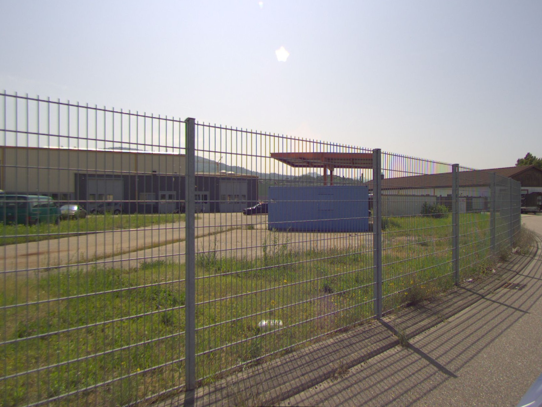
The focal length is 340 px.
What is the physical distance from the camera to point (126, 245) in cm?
1385

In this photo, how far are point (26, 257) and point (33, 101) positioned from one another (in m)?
11.2

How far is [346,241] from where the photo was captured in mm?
13362

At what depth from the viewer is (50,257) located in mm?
10884

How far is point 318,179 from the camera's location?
11.7 feet

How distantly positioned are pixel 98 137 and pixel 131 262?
26.0ft

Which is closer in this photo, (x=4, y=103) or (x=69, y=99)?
(x=4, y=103)

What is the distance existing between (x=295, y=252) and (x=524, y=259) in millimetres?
5900

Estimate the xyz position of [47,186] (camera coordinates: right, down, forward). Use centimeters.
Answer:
(-135, -10, 210)

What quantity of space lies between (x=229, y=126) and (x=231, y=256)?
23.6 ft

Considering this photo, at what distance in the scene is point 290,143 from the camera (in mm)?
3286

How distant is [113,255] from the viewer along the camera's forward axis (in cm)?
1130

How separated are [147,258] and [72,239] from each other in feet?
24.2

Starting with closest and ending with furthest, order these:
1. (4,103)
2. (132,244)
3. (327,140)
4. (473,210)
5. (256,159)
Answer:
(4,103), (256,159), (327,140), (473,210), (132,244)

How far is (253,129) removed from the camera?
9.91 ft

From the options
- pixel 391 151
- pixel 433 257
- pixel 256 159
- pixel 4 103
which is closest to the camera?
pixel 4 103

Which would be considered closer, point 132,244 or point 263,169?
point 263,169

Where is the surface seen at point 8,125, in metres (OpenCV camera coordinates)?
(-1.55, -0.45, 2.07)

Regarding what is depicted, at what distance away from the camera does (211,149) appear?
2837 mm

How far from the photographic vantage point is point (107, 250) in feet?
41.0

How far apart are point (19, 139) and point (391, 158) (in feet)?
12.7

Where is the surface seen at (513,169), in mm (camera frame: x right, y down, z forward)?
(37740, -5128, 50385)

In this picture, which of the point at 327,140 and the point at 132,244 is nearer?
the point at 327,140
